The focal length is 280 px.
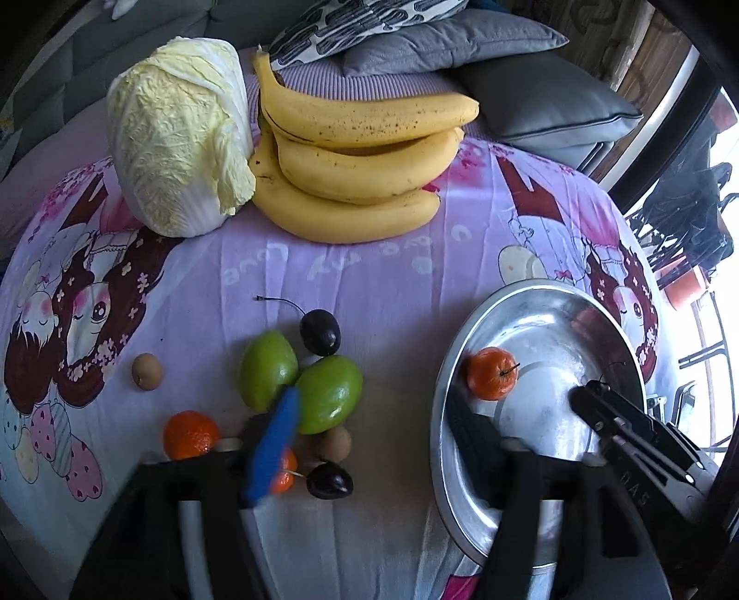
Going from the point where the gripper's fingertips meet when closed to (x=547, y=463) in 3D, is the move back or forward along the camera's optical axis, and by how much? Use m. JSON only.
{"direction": "back", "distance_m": 0.067}

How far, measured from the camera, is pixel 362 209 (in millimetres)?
211

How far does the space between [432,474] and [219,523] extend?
126mm

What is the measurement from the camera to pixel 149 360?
0.509ft

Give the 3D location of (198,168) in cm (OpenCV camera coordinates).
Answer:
(-10.5, -9.3, 13.5)

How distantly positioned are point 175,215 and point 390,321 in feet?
0.59

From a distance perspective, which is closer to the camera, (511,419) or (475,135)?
(511,419)

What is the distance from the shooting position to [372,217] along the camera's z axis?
215mm

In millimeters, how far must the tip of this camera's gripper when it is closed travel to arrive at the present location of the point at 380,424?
57

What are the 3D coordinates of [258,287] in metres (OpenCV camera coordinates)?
(-0.082, -0.022, 0.200)

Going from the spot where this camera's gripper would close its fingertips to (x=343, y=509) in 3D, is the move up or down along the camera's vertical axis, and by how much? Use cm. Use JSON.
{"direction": "down", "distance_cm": 8.8}

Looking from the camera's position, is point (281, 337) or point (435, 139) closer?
point (281, 337)

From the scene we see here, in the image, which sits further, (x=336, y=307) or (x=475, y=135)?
(x=475, y=135)

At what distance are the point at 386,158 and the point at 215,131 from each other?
125 mm

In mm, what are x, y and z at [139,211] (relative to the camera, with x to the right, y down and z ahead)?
(-175, -81, 152)

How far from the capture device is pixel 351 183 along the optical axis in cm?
18.5

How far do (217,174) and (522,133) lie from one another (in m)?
0.42

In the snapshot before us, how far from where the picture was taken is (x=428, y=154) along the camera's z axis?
19.8 cm

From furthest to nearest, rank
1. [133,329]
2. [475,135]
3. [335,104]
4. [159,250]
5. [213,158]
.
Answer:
[475,135] → [159,250] → [133,329] → [335,104] → [213,158]

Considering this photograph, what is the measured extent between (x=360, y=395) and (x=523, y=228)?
24.2 cm

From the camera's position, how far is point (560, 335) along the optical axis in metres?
0.21

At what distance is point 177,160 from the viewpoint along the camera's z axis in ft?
0.39

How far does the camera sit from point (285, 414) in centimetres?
10.1

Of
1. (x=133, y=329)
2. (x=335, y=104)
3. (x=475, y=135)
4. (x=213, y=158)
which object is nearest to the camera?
(x=213, y=158)

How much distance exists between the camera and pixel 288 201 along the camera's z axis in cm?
19.5

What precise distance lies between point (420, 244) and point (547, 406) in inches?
6.92

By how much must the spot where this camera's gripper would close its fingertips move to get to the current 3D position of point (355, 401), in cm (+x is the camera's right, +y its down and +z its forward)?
(-0.7, 1.5, 3.1)
